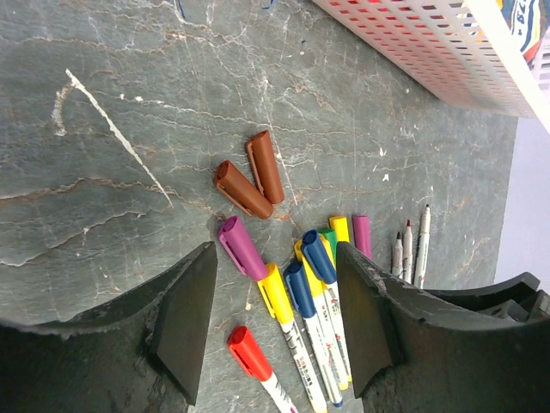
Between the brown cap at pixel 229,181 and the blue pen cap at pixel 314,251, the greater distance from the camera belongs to the blue pen cap.
